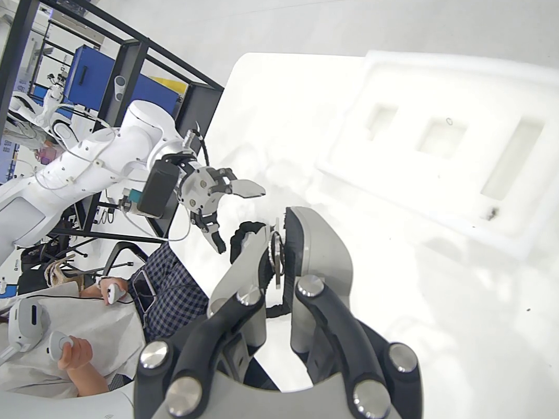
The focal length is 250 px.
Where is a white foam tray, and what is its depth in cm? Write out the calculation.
Pixel: (477, 144)
Edge pixels: (426, 215), (495, 59)
Size in the image = √((495 - 426)² + (215 - 59)²) = 171 px
True size ≈ 20.4 cm
Distance from the camera = focal length × true size / size in the image = 250 × 20.4 / 171 = 29.8 cm
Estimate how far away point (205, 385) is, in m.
0.059
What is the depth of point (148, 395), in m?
0.060
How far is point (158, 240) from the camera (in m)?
1.191
